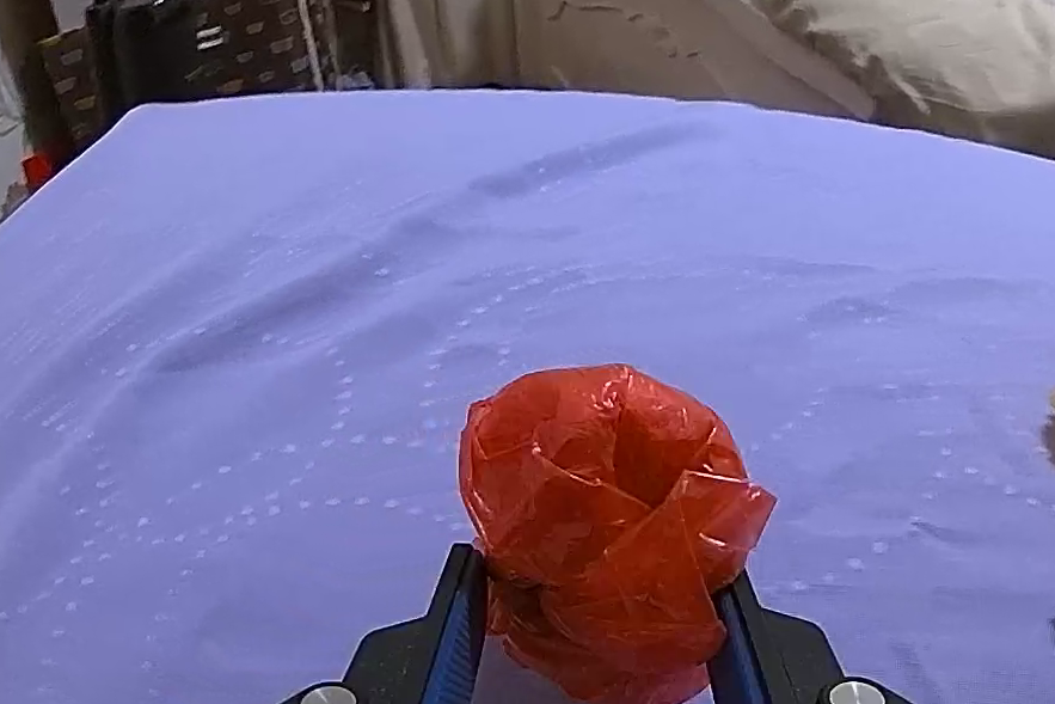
[request] Can you estimate how wide the red plastic bag at <609, 499> actually is? Use inches.
[reply] Probably around 1.6 inches.
